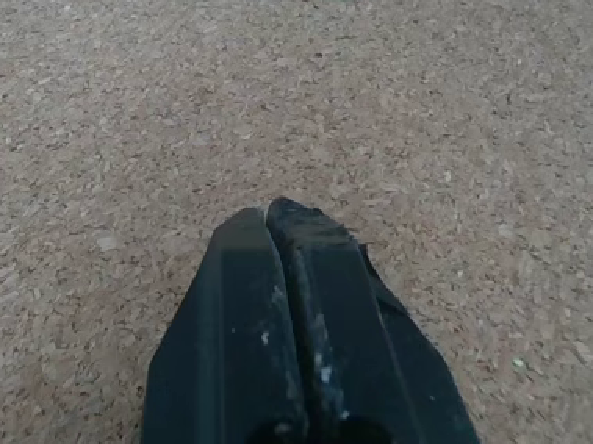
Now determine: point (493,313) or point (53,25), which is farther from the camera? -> point (53,25)
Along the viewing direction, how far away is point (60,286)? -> ~100 mm
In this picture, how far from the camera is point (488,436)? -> ~91 mm
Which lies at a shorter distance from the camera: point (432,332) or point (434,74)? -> point (432,332)
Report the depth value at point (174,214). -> ~111 mm
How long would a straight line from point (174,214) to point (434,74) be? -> ~68 mm
